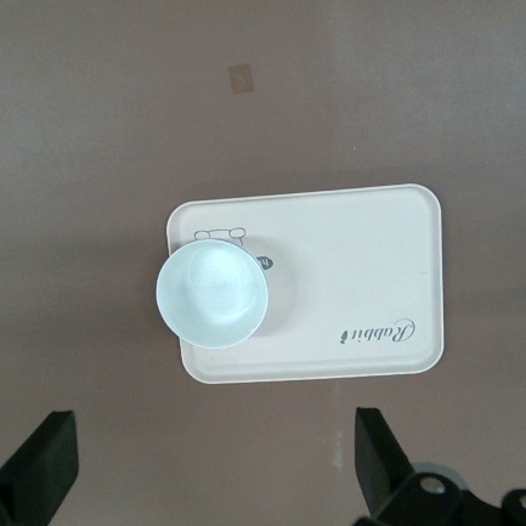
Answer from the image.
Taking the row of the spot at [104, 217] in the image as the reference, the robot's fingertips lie below it.
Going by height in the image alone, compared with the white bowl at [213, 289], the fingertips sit lower.
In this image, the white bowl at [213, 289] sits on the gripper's left.
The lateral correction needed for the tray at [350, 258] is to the right.
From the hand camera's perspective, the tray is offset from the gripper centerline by 0.3 inches up.
